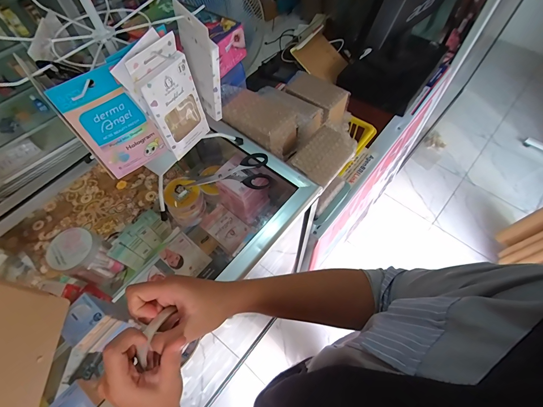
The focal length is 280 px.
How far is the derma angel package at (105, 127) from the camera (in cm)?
33.7
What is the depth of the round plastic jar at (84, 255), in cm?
60.0
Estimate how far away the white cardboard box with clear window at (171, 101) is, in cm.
35.0
